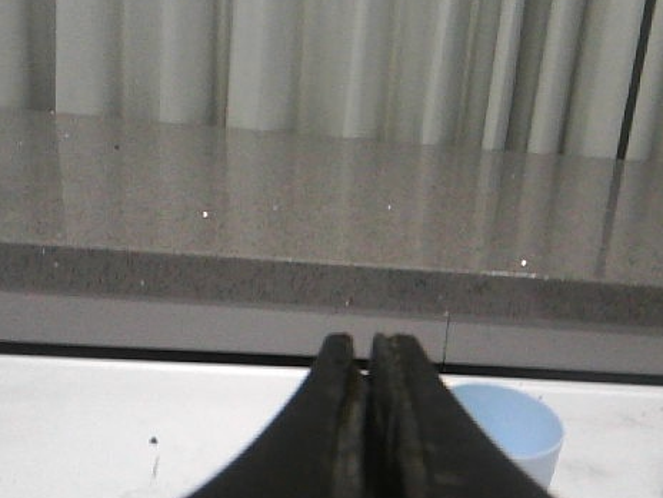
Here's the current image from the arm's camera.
From where this photo was taken, how far away is point <352, 105>?
Approximately 114.6 cm
Please report how much more distance separates the camera from point <242, 415> than from the cup seen at <515, 430>.
Approximately 11.1 cm
the depth at point <340, 385>?
Approximately 10.4 cm
What depth would a depth sensor at the camera report for point <400, 99>?
Approximately 118.4 cm
What distance is there between point <352, 105> and the cup seen at <515, 430>?
Approximately 80.5 cm
